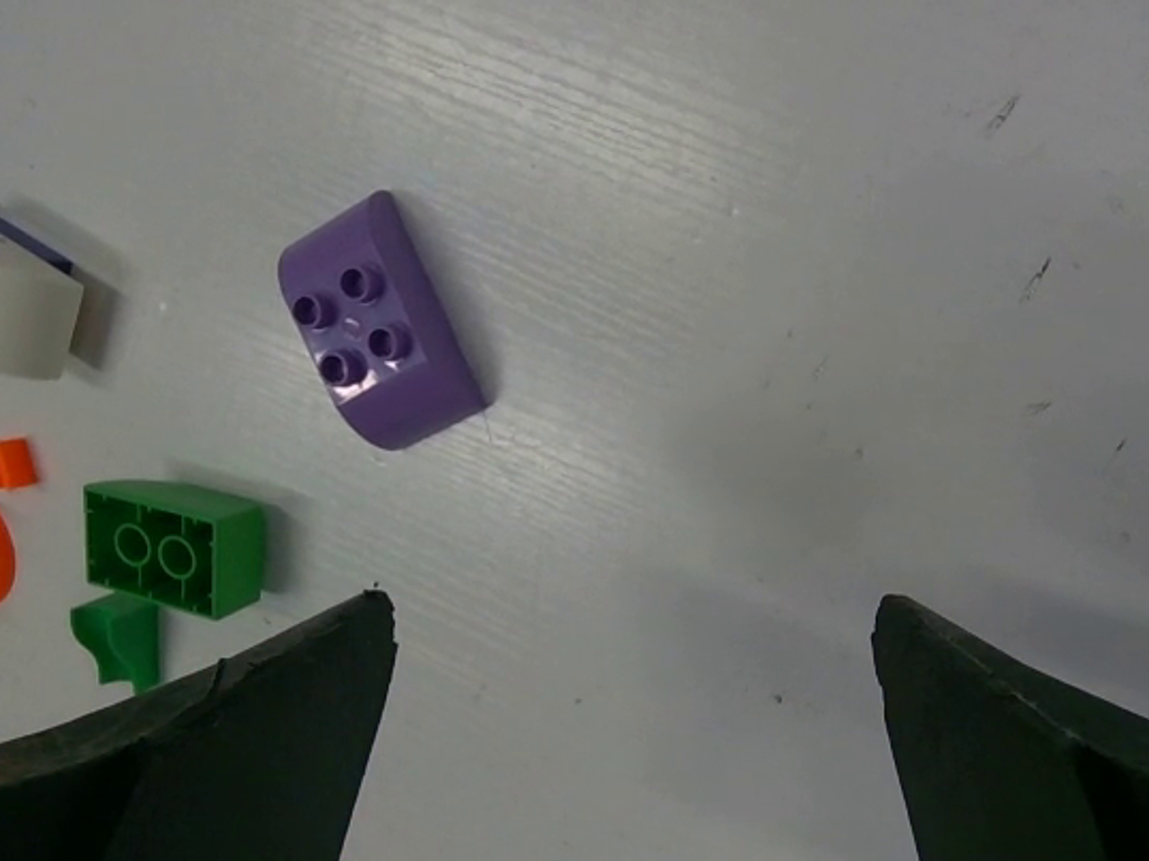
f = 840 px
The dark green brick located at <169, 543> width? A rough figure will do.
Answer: 4 centimetres
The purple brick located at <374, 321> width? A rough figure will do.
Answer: 4 centimetres
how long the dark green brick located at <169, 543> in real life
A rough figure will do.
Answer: 5 centimetres
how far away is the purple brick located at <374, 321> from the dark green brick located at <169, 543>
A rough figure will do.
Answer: 10 centimetres
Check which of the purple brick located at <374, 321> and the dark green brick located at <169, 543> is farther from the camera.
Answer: The dark green brick
